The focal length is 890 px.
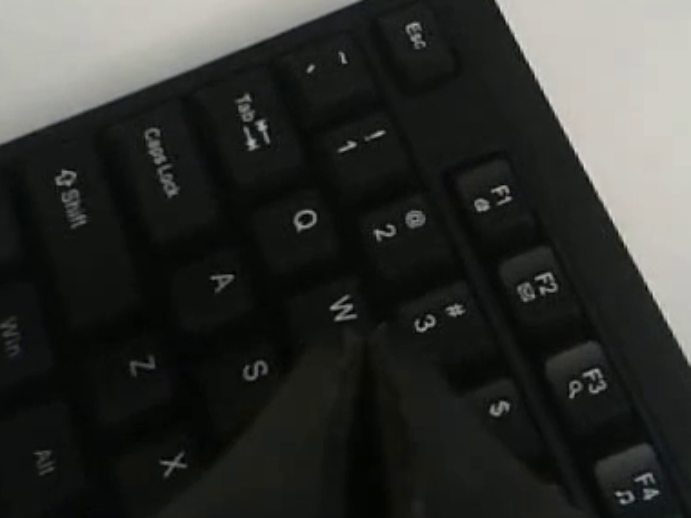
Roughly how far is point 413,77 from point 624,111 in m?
0.05

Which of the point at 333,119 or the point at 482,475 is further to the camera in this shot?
the point at 333,119

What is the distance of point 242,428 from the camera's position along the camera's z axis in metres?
0.17

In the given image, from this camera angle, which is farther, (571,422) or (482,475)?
(571,422)

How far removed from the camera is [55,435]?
0.17 metres

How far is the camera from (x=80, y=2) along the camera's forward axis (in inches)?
7.86

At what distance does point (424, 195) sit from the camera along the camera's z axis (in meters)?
0.17

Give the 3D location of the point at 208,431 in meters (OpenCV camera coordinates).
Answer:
(-0.025, 0.031, 0.165)

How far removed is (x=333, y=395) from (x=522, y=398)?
0.08 metres

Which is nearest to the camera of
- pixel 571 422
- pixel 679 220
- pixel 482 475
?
pixel 482 475

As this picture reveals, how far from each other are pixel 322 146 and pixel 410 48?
2.8 centimetres

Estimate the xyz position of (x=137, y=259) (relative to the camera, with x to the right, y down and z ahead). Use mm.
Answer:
(-40, 0, 174)

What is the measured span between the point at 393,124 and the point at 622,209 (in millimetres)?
52

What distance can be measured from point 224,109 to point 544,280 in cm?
7.1

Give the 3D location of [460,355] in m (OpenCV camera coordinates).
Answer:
(0.021, 0.017, 0.165)

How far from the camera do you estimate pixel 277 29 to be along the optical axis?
197 millimetres

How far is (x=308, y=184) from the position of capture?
176 mm

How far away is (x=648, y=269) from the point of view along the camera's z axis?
184 millimetres

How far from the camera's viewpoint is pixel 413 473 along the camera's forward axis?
0.08 metres

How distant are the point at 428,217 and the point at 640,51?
0.07m

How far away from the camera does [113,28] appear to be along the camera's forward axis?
198 mm

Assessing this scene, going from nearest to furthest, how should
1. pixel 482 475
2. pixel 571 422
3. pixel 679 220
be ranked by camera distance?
pixel 482 475 → pixel 571 422 → pixel 679 220

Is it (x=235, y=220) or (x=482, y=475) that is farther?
(x=235, y=220)
